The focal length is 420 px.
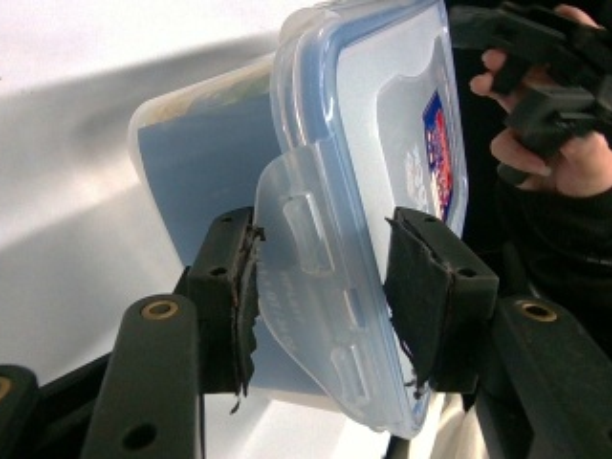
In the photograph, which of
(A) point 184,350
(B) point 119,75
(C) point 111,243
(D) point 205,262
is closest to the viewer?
(A) point 184,350

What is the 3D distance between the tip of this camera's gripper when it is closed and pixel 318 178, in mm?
28

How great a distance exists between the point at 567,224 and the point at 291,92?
324 mm

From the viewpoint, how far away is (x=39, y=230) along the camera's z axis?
0.399 feet

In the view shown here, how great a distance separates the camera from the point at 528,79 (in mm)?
291

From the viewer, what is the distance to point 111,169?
0.485ft

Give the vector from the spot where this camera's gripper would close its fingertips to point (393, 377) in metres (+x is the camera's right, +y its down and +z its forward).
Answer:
(0.020, 0.033, 0.001)

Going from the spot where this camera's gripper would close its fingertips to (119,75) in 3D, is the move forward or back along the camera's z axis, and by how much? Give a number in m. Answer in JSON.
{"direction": "forward", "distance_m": 0.051}

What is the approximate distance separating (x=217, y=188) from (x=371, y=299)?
0.053 meters

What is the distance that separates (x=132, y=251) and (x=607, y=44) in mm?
305

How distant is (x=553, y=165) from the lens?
309mm

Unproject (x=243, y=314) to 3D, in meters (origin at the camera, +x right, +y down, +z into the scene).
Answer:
(-0.012, 0.017, 0.081)

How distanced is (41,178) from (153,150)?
39 millimetres

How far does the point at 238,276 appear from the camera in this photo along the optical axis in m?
0.080

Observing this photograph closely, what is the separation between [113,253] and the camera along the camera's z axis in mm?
138

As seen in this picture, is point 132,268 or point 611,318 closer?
point 132,268

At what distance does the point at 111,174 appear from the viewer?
0.147 metres

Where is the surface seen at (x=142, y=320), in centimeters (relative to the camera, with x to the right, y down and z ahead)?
(-2.6, 1.5, 6.5)

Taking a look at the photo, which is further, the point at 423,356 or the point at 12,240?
the point at 12,240

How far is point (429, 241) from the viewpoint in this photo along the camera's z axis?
8.8cm

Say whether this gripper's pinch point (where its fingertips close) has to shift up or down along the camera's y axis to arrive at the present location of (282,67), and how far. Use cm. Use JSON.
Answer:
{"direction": "up", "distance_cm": 4.4}

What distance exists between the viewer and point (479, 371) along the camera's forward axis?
0.253 feet

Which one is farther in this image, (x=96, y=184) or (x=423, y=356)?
(x=96, y=184)

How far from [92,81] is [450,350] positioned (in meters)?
0.154

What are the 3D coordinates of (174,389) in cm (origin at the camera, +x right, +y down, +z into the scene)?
(-1.7, 2.1, 5.3)

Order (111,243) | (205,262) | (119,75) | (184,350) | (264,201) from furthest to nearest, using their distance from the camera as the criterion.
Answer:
1. (119,75)
2. (111,243)
3. (264,201)
4. (205,262)
5. (184,350)

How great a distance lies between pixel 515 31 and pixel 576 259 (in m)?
0.191
